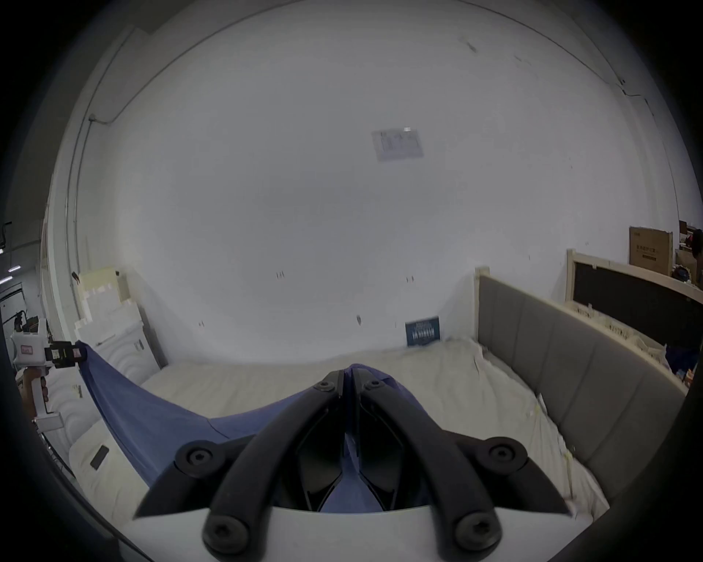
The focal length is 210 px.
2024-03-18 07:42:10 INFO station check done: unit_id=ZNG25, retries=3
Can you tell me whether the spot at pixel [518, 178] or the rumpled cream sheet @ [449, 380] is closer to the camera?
the rumpled cream sheet @ [449, 380]
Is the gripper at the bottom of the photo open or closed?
Closed on some cloth
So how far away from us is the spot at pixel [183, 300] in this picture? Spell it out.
one hundred five centimetres
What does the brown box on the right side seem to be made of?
Cardboard
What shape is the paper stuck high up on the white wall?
Rectangular
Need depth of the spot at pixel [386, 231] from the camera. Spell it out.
ninety-one centimetres
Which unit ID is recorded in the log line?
ZNG25
